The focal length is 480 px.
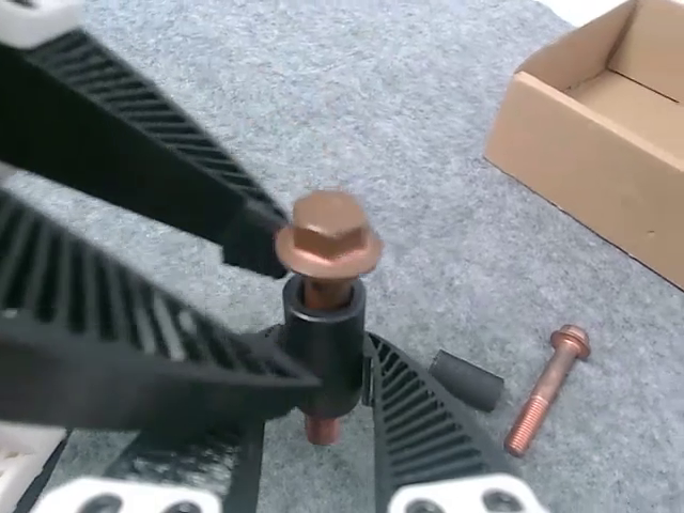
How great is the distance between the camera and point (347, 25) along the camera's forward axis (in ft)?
1.433

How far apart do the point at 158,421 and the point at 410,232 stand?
0.238 m

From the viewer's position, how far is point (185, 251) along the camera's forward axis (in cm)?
27.5

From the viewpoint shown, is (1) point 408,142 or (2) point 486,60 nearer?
(1) point 408,142

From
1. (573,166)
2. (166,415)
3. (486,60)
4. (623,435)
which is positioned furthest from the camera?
(486,60)

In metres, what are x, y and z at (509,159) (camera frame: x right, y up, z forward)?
(0.107, 0.066, 0.328)

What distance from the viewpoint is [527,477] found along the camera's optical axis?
22.1 centimetres

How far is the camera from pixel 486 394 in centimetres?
22.6

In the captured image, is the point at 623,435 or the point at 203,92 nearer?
the point at 623,435

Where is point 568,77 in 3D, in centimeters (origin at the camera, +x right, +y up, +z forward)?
(16.9, 14.1, 37.9)

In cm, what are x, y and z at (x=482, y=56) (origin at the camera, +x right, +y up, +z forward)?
(11.4, 17.6, 42.4)

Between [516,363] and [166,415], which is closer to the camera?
[166,415]

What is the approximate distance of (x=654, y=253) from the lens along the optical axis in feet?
0.945

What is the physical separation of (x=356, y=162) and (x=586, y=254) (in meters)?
0.159

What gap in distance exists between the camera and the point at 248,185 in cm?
9.9

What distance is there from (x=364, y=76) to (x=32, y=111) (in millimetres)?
331

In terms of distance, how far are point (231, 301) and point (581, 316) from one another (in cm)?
19.5

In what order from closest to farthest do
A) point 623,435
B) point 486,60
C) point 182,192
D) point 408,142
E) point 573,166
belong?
point 182,192
point 623,435
point 573,166
point 408,142
point 486,60

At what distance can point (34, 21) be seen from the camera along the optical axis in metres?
0.085

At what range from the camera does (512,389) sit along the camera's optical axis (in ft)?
0.803

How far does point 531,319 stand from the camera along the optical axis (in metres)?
0.269

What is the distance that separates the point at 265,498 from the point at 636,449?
175 millimetres

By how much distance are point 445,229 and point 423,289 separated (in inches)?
1.91
